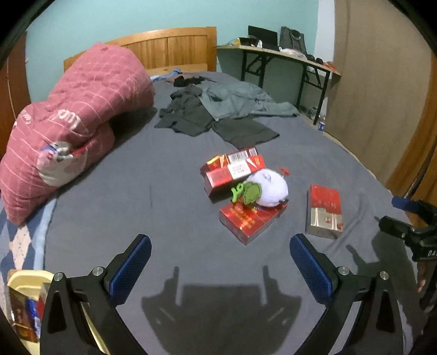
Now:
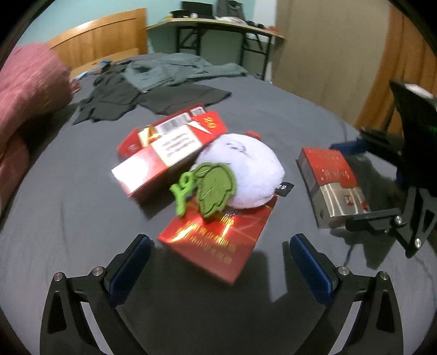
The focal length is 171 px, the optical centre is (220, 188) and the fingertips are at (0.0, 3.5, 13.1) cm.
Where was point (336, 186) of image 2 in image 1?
[322, 210]
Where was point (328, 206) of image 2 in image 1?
[311, 220]
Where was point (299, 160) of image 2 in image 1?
[308, 191]
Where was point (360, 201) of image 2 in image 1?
[335, 223]
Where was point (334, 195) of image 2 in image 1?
[317, 215]
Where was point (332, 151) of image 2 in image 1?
[331, 189]
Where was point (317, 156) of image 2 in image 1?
[317, 191]
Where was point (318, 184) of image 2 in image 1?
[311, 206]
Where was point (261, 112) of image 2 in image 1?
[296, 154]
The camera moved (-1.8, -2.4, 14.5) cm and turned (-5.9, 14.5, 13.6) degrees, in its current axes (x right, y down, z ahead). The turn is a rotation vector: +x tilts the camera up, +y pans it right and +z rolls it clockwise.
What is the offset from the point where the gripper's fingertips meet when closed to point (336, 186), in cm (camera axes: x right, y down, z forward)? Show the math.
Same point in image 1: (322, 210)
Lens distortion: large, but it mostly cancels out here
Without the rotation = (322, 210) rotated by (5.9, -14.5, -13.6) degrees = (270, 174)
Shift in x = 270 - 336 = -66 px
Pixels from centre = 270 - 220 = 50 px
Depth = (focal length * move right - pixels from centre * move ahead) / shift = (171 * (-1.8) - 50 * 14.5) / (-66) = (-307.8 - 725) / (-66) = -1032.8 / (-66) = 15.6 cm
Right of the camera ~ 12.8 cm
Down from the camera ~ -0.3 cm
From the fingertips = (right, down, depth) - fingertips = (12.8, -0.3, 15.6) - (0.0, 3.5, 13.1) = (12.8, -3.8, 2.5) cm
Between the fingers? no
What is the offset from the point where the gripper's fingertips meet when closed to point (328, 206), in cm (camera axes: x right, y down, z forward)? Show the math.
Same point in image 1: (311, 220)
Lens distortion: large, but it mostly cancels out here
Without the rotation = (311, 220) rotated by (5.9, -14.5, -13.6) degrees = (263, 185)
Shift in x = 263 - 328 = -65 px
Pixels from centre = 263 - 220 = 43 px
Depth = (focal length * move right - pixels from centre * move ahead) / shift = (171 * (-1.8) - 43 * 14.5) / (-65) = (-307.8 - 623.5) / (-65) = -931.3 / (-65) = 14.3 cm
Right of the camera ~ 10.6 cm
Down from the camera ~ 1.8 cm
From the fingertips = (right, down, depth) - fingertips = (10.6, 1.8, 14.3) - (0.0, 3.5, 13.1) = (10.6, -1.7, 1.2) cm
Between the fingers? no
